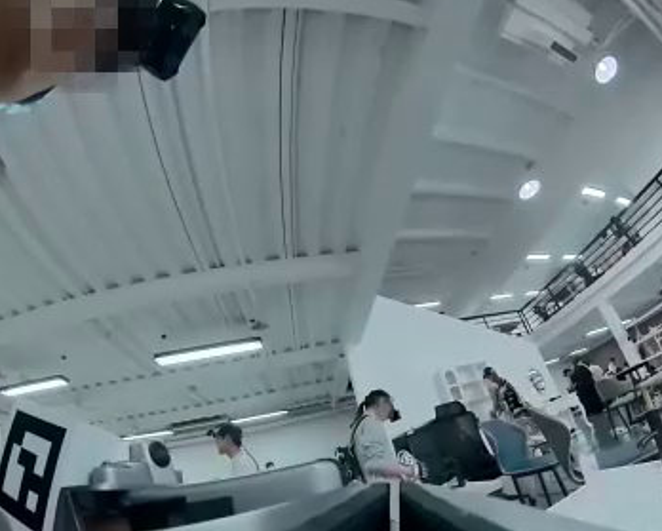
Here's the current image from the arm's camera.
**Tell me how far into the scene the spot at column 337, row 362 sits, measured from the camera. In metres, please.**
The depth is 4.46 metres.

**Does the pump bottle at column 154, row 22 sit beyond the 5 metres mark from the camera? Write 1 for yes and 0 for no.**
This photo doesn't show any pump bottle.

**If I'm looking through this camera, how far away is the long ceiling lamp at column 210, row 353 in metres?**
Somewhere near 2.85 metres.

